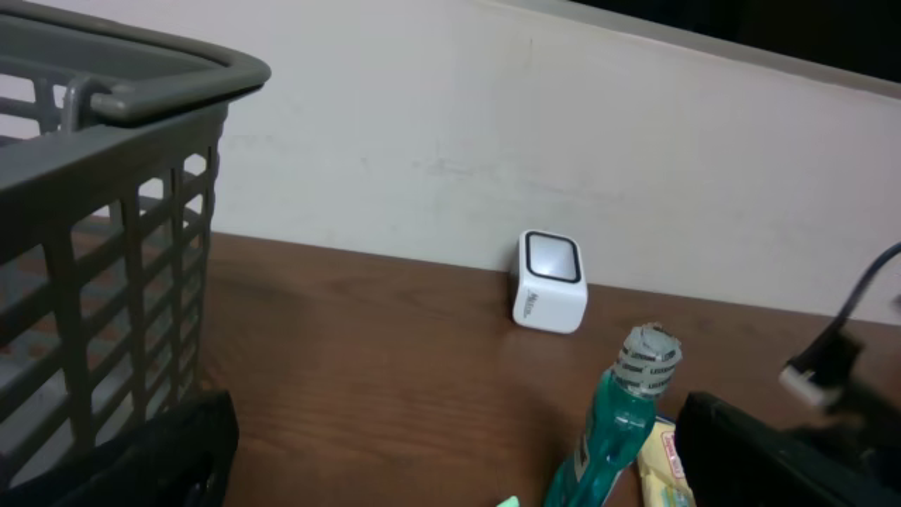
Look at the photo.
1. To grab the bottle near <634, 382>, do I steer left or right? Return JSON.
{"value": "right"}
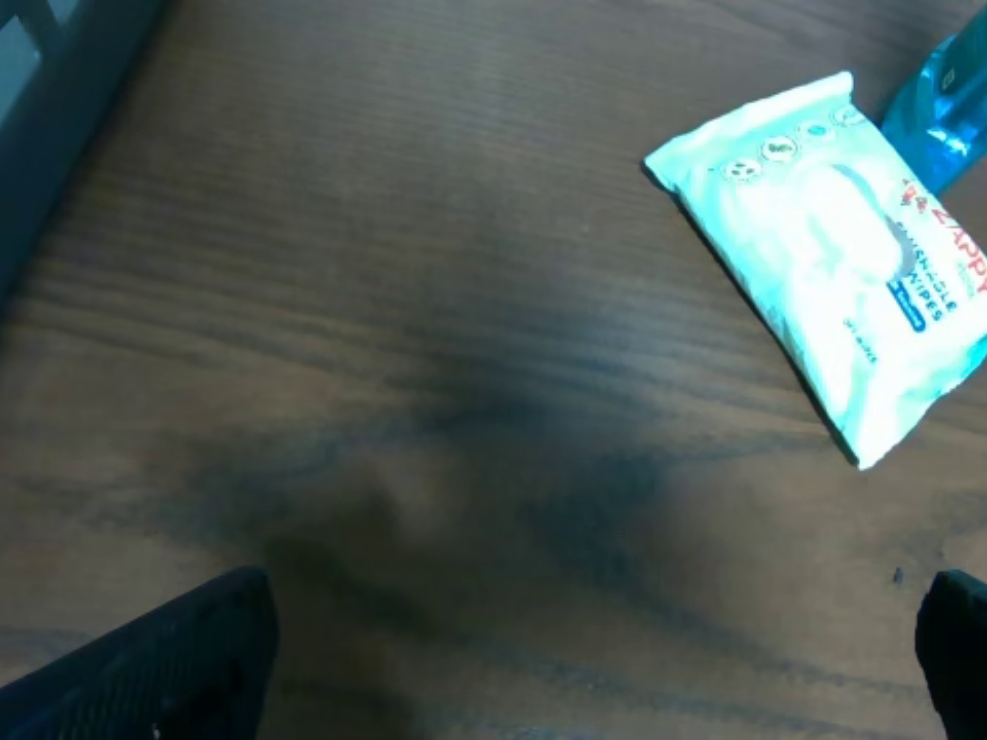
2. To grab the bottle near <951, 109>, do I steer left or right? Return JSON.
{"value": "right"}
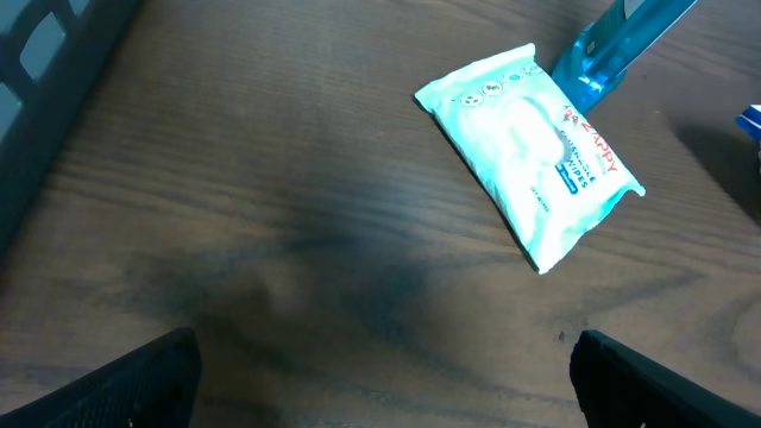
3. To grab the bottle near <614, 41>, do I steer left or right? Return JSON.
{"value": "right"}
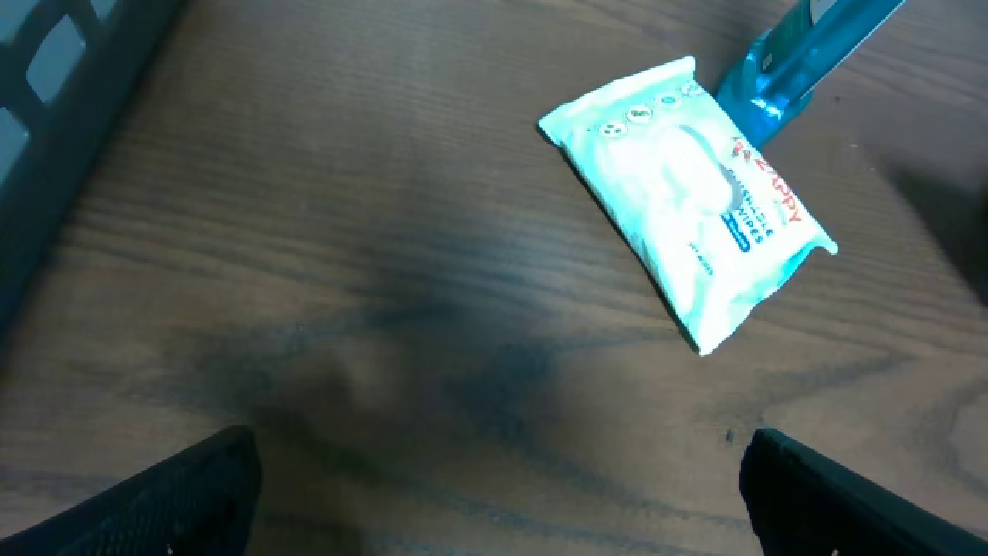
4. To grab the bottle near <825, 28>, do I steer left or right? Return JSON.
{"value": "right"}
